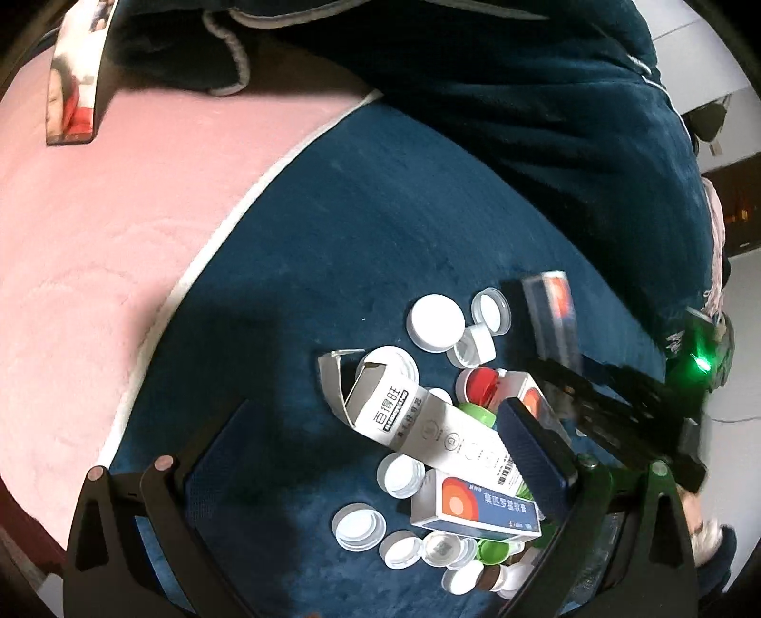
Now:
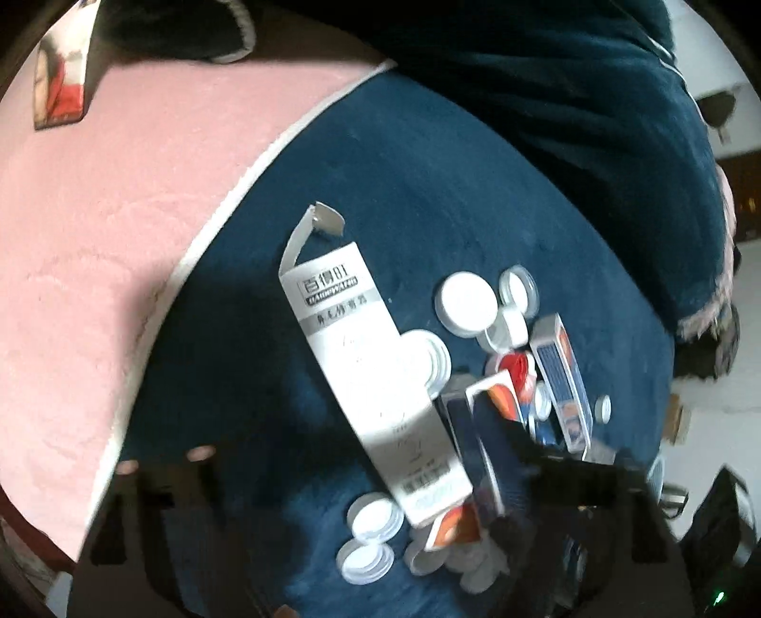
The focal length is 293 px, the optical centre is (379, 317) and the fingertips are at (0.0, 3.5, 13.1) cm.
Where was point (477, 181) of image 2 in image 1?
[454, 207]
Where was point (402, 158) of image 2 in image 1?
[381, 188]
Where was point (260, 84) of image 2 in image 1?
[253, 117]
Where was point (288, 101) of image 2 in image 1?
[278, 134]
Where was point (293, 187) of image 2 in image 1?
[279, 217]
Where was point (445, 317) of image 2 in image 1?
[415, 335]
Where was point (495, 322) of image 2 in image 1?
[464, 339]
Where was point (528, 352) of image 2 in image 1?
[500, 368]
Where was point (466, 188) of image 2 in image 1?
[443, 214]
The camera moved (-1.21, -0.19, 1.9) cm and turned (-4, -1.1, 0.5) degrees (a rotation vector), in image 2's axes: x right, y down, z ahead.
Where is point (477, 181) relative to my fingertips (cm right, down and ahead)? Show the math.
Match in image 1: (454, 207)
Lens distortion: too large to triangulate
Depth ~ 22.6 cm
Right of the camera ~ 8.6 cm
Down from the camera ~ -11.8 cm
From the fingertips = (right, down, depth) - fingertips = (8.6, -11.8, 22.6) - (0.0, 3.5, 13.1) = (8.6, -15.3, 9.5) cm
Between the fingers? no
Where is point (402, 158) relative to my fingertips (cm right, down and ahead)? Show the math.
Match in image 1: (381, 188)
Lens distortion: too large to triangulate
Depth ~ 19.2 cm
Right of the camera ~ 1.7 cm
Down from the camera ~ -11.6 cm
From the fingertips = (right, down, depth) - fingertips = (1.7, -11.6, 19.2) - (0.0, 3.5, 13.1) = (1.7, -15.1, 6.1) cm
Between the fingers? no
